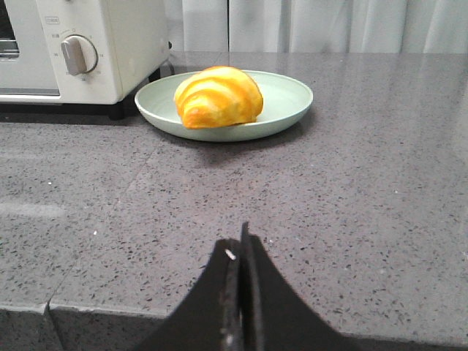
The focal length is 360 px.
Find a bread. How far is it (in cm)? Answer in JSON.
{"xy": [220, 96], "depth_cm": 29.9}
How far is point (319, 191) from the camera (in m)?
0.28
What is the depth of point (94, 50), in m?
0.35
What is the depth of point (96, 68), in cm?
35.8
